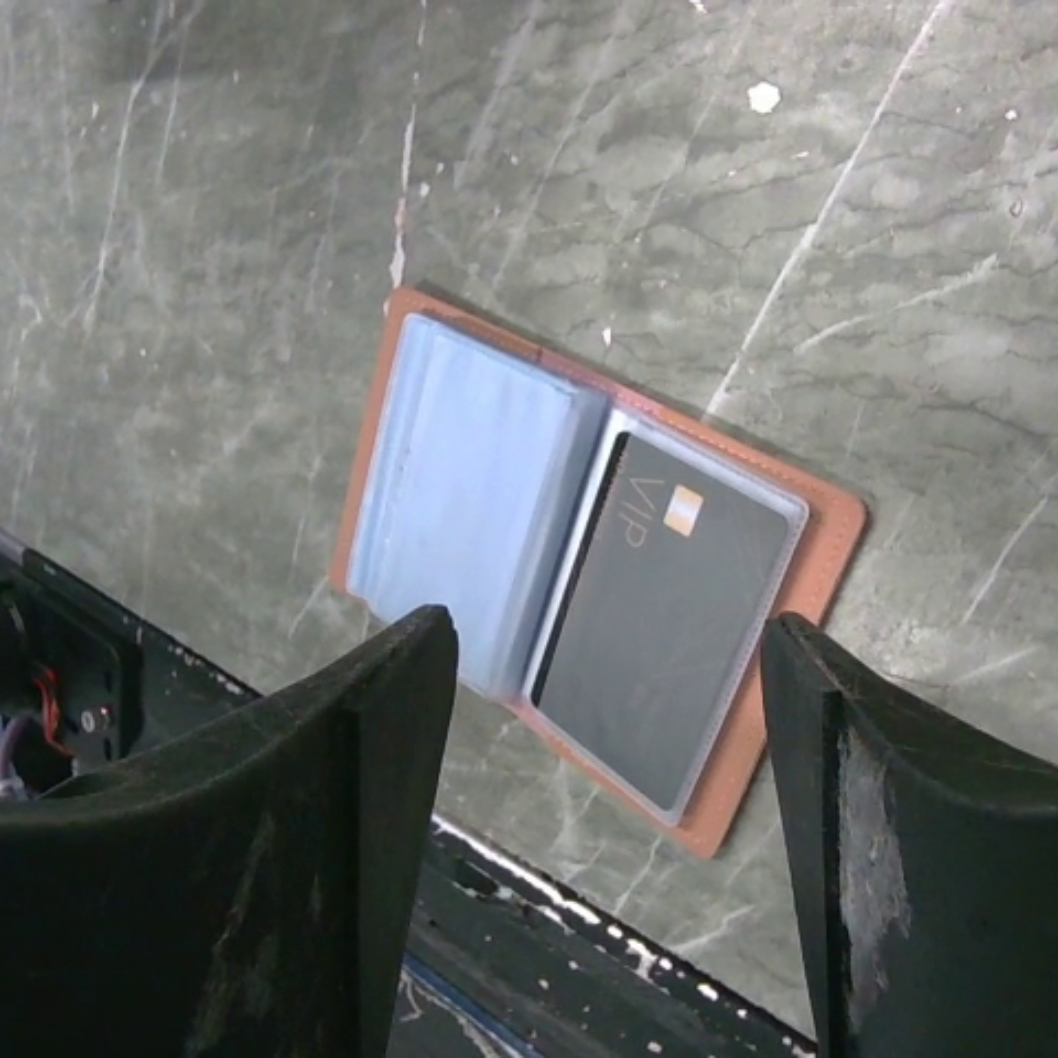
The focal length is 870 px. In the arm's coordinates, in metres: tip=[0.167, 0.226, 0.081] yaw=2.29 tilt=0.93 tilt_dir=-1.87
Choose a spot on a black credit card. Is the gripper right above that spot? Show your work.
Black credit card: at (675, 574)
Where the gripper would land: (784, 567)
Gap right in the image ≈ -0.029 m
Gap up in the image ≈ -0.005 m
Image right, in the arm's axes = (cos(yaw), sin(yaw)) = (cos(2.29), sin(2.29)) = (-0.659, 0.752)
Image up, in the arm's axes = (-sin(yaw), cos(yaw)) = (-0.752, -0.659)
Move = gap right × image right + gap up × image up = -0.029 × (-0.659, 0.752) + (-0.005) × (-0.752, -0.659) = (0.023, -0.019) m
New position = tip + move = (0.167, 0.226) + (0.023, -0.019) = (0.190, 0.207) m
Length of the move = √(0.023² + (-0.019)²) = 0.030 m
Lined up (within 0.02 m)? 0.030 ≥ 0.02, so no
